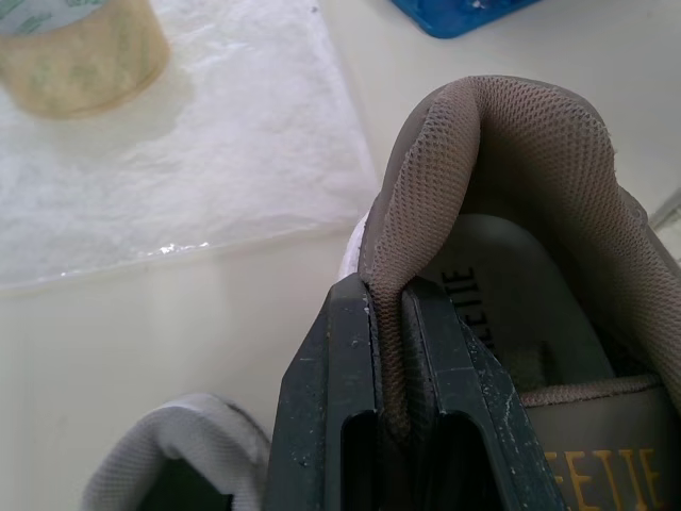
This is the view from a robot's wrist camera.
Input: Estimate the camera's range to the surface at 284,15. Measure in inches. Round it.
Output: 10 inches
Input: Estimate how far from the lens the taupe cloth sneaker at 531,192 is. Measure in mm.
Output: 93 millimeters
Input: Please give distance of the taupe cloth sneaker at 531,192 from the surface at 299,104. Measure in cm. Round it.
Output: 16 centimeters
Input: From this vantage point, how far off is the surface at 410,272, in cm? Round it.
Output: 8 centimeters
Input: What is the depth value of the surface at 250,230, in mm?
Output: 189 millimeters
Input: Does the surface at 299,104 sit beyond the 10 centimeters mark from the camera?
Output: yep
